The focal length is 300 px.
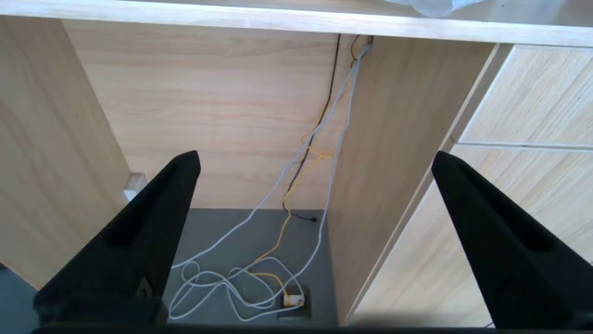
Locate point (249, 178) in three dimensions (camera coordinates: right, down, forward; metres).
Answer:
(-0.177, 0.012, 1.148)

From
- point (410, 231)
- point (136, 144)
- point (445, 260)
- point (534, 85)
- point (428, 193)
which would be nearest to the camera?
point (534, 85)

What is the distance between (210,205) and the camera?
4.119 feet

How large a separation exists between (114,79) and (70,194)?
330 mm

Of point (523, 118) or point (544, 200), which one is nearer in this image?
point (523, 118)

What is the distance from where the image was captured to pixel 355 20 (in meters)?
0.27

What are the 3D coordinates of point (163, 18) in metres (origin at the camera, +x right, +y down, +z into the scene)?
(-0.119, -0.140, 0.272)

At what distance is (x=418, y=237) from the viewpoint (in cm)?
55.3

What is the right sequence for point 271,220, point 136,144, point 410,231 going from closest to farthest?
point 410,231, point 136,144, point 271,220

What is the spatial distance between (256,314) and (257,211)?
0.39m

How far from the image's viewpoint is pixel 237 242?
1170 millimetres

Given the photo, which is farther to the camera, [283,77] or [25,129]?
[283,77]

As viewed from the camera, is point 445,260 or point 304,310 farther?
point 304,310

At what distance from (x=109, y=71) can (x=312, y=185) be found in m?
0.73

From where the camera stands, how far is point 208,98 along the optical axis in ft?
2.96

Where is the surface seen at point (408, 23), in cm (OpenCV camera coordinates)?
(10.0, -13.8, 27.9)

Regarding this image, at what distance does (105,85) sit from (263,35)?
477 mm

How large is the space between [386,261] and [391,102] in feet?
1.03

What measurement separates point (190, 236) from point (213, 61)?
0.67 metres

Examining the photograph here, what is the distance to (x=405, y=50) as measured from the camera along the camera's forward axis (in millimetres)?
551

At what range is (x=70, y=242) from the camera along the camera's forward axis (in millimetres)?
812

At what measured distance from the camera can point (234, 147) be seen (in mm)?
1040

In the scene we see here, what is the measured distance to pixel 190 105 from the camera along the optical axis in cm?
91.7
